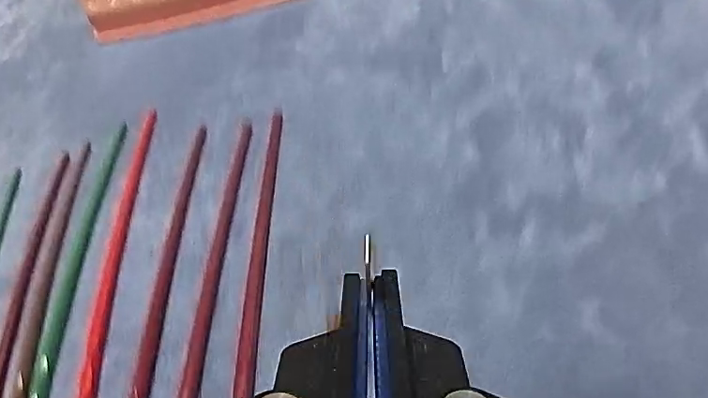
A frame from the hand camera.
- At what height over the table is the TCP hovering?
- 0.076 m
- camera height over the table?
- 0.196 m
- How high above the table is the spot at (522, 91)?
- 0.000 m
